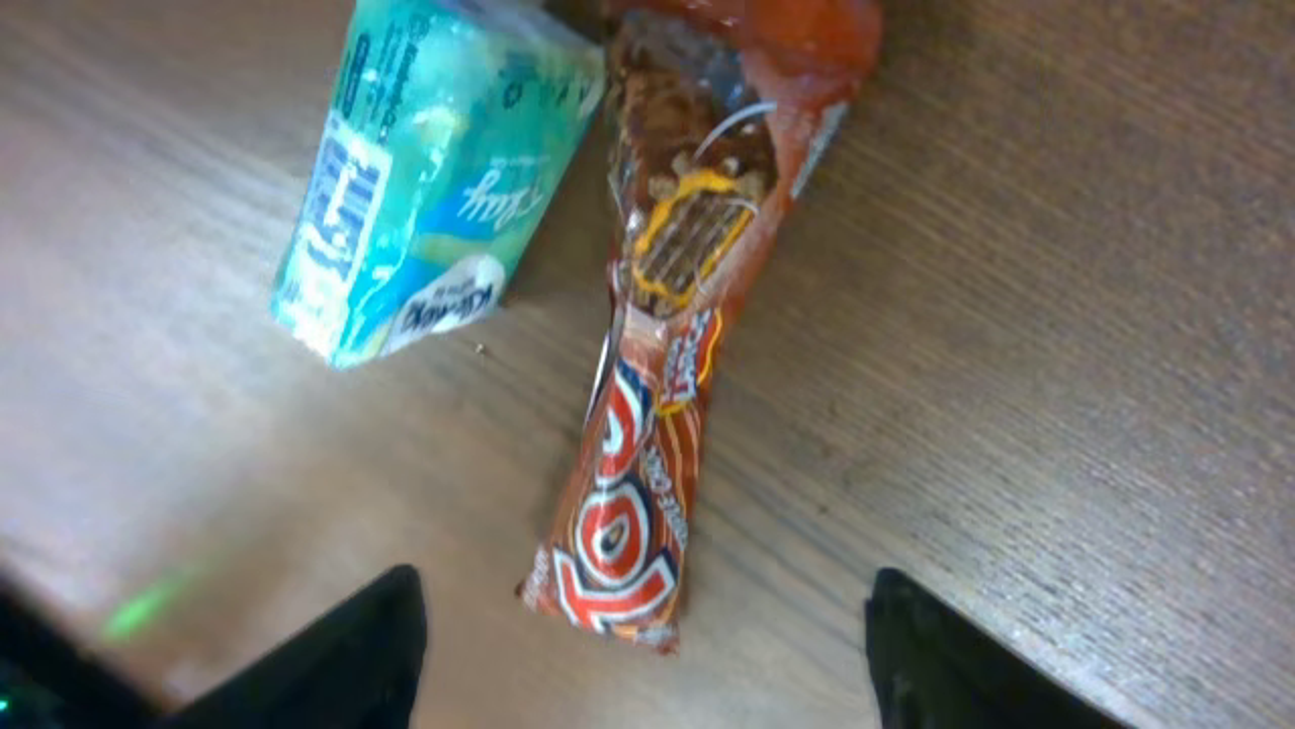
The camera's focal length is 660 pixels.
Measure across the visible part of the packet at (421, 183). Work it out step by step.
Real span ≈ 4.7 cm
Edge pixels: (317, 153), (539, 217)
Span in the image = √((539 - 317)² + (217 - 153)²) = 231 px
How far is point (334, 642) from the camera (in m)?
0.07
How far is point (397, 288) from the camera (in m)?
0.13
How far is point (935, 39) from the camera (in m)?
0.12
